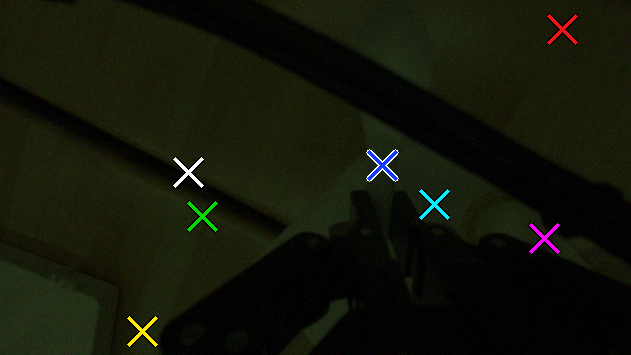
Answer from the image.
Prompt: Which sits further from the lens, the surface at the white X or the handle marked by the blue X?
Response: the surface at the white X

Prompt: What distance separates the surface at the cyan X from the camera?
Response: about 8.9 inches

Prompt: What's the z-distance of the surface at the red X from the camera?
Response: about 7.8 inches

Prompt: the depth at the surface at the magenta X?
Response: about 8.2 inches

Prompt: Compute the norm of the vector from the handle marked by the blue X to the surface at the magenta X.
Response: about 4.8 inches

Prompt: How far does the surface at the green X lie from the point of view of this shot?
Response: about 10.3 inches

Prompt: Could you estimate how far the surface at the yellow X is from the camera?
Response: about 11.3 inches

